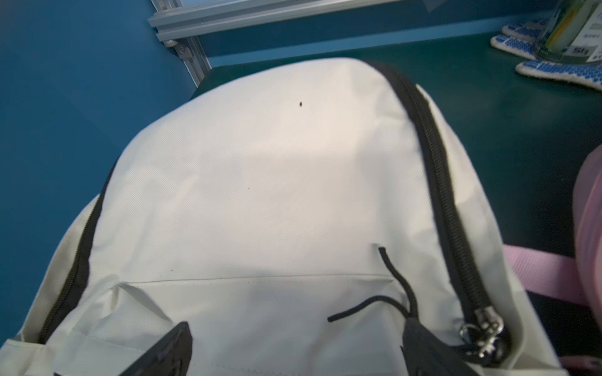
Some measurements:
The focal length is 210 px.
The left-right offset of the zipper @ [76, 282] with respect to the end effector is nineteen centimetres to the left.
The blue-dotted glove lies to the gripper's right.
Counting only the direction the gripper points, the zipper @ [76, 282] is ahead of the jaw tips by seven centimetres.
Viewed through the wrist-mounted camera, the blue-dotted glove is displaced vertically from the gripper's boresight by thirteen centimetres up.
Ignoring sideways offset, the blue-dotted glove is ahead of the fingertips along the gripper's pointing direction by twenty-six centimetres.
